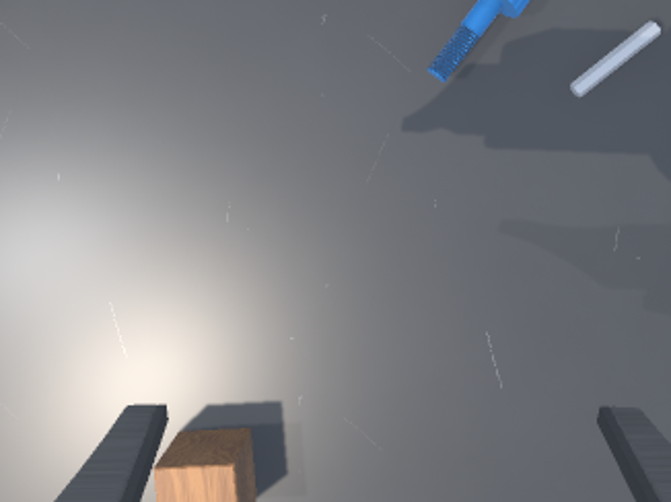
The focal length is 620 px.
Q: Relative to the gripper's current aim, how far over and up or down is the driver bit?
A. left: 10 centimetres, up: 5 centimetres
B. right: 10 centimetres, up: 5 centimetres
C. left: 10 centimetres, down: 5 centimetres
D. right: 10 centimetres, down: 5 centimetres
A: B. right: 10 centimetres, up: 5 centimetres
Q: What two moves in the plane normal to the approach direction would put the TCP in line with the cube?
A. left: 6 centimetres, up: 11 centimetres
B. right: 6 centimetres, down: 11 centimetres
C. right: 6 centimetres, up: 11 centimetres
D. left: 6 centimetres, down: 11 centimetres
A: D. left: 6 centimetres, down: 11 centimetres
Q: Gripper needs to go left or right to reach the spot at pixel (272,377)?
A. right
B. left
A: B. left
Q: How far is the cube beyond where the jaws currently end, along the gripper axis?
A. 7 centimetres
B. 4 centimetres
A: A. 7 centimetres
